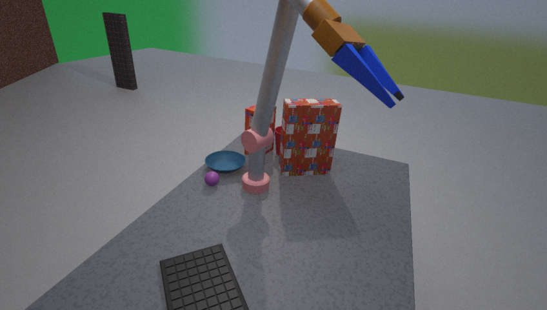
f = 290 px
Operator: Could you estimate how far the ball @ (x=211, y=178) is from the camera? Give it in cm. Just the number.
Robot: 82.8
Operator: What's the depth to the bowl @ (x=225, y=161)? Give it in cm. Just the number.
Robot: 97.3
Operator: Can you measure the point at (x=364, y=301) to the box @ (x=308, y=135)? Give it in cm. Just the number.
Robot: 46.2
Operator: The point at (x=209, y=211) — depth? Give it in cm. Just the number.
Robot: 75.5
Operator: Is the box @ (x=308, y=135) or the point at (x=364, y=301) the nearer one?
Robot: point at (x=364, y=301)
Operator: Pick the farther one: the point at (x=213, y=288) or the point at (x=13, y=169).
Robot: point at (x=13, y=169)
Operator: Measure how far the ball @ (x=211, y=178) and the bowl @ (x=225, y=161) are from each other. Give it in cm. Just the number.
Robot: 15.2
